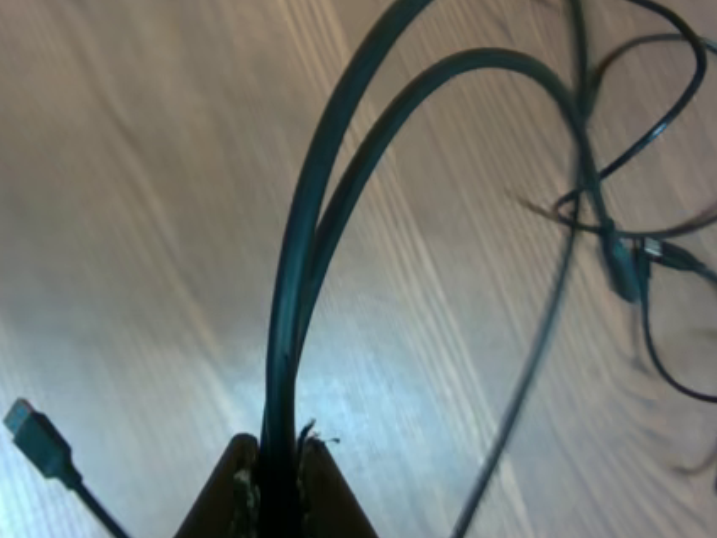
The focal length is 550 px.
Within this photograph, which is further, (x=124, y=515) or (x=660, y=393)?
(x=660, y=393)

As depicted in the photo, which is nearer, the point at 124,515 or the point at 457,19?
the point at 124,515

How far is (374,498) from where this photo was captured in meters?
0.390

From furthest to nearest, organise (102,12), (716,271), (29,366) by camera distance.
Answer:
(716,271), (102,12), (29,366)

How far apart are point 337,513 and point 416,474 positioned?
0.354m

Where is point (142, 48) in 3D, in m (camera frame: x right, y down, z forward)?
(-0.152, -0.156, 0.372)

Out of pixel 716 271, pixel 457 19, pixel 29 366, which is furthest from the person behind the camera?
pixel 716 271

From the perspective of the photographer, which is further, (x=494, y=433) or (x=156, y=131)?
(x=494, y=433)

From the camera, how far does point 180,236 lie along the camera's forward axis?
37.0 centimetres

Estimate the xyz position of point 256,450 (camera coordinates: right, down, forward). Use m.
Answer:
(-0.016, 0.028, 0.084)

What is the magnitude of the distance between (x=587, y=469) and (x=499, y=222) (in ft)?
0.638

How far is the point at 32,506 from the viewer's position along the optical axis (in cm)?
33.6

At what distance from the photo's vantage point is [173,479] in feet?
1.176

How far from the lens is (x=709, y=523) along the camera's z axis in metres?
0.449

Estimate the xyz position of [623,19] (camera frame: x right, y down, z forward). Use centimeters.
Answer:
(20.7, -19.7, 46.1)

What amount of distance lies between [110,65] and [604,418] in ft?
1.453

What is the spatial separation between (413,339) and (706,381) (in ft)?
0.775

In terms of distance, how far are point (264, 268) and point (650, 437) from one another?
0.318 m

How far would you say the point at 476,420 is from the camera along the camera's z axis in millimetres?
410

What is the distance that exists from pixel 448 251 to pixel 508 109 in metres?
0.119

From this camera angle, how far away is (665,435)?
0.445m

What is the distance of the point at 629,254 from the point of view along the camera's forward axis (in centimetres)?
44.7

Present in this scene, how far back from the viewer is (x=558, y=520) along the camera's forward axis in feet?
1.379
